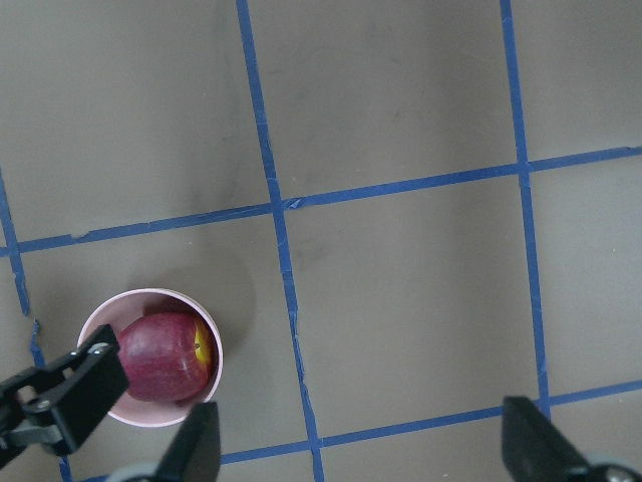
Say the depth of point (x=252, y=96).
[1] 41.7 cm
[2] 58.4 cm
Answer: 1
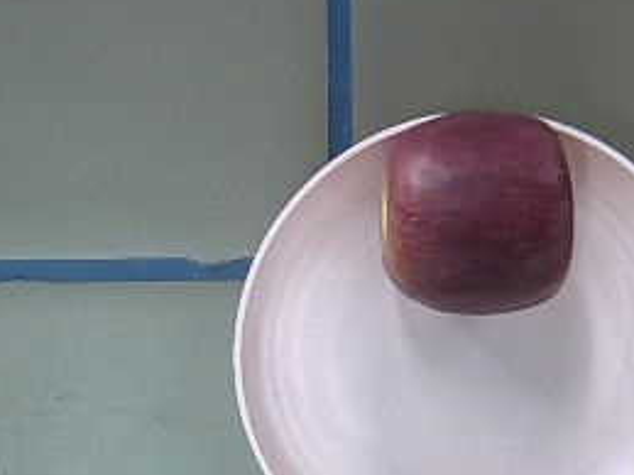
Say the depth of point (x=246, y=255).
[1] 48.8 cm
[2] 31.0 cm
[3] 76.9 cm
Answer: 1
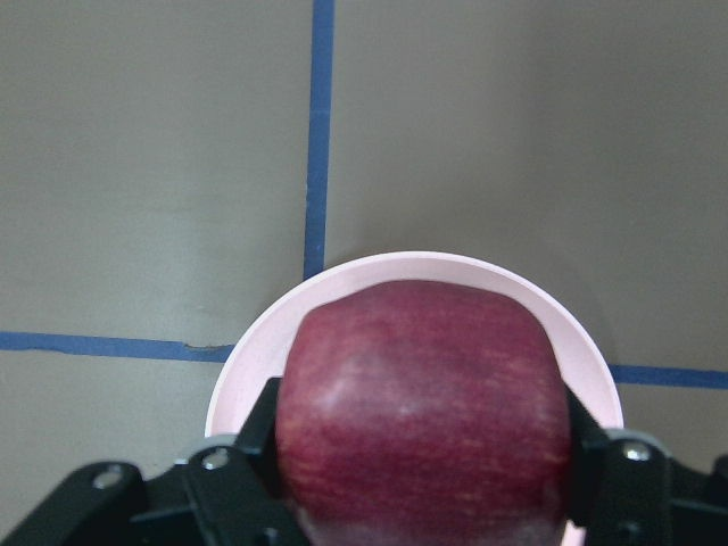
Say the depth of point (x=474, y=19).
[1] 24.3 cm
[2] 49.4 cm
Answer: 1
